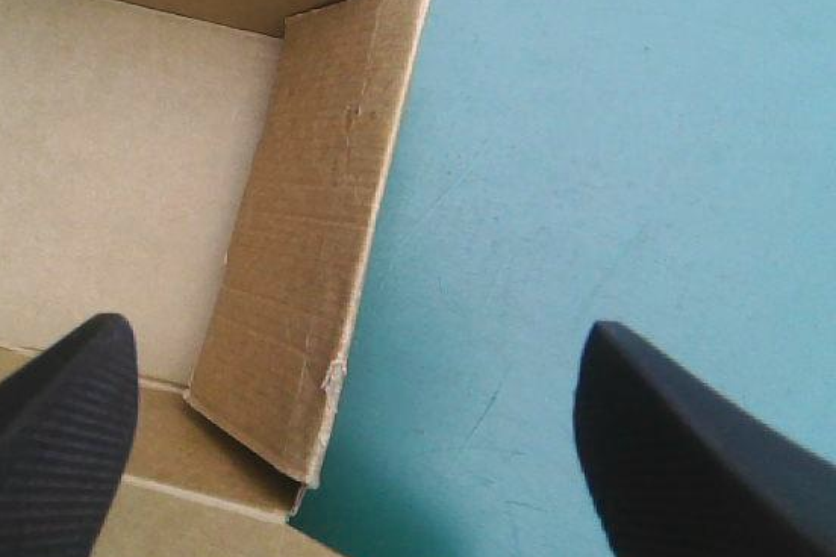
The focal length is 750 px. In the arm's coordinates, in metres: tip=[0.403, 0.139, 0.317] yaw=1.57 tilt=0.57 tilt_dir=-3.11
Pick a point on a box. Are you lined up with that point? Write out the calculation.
Box: pixel (134, 106)
Where the gripper would land: (358, 344)
Offset right in the picture ≈ -0.111 m
Offset up in the picture ≈ 0.112 m
Picture right, in the arm's axes = (cos(yaw), sin(yaw)) = (cos(1.57), sin(1.57)) = (0.001, 1.000)
Picture up, in the arm's axes = (-sin(yaw), cos(yaw)) = (-1.000, 0.001)
Move = offset right × picture right + offset up × picture up = -0.111 × (0.001, 1.000) + 0.112 × (-1.000, 0.001) = (-0.112, -0.111) m
Goal = tip + move = (0.403, 0.139) + (-0.112, -0.111) = (0.291, 0.028) m
Length of the move = √((-0.112)² + (-0.111)²) = 0.158 m
Lined up (within 0.02 m)? 0.158 ≥ 0.02, so no
